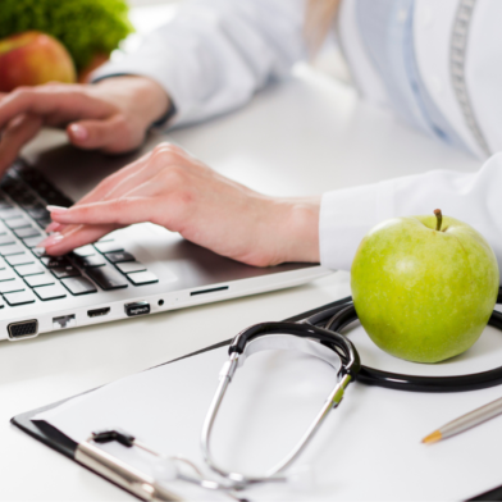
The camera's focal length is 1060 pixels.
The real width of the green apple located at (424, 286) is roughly 76 mm.
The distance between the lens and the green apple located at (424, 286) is 537 mm.
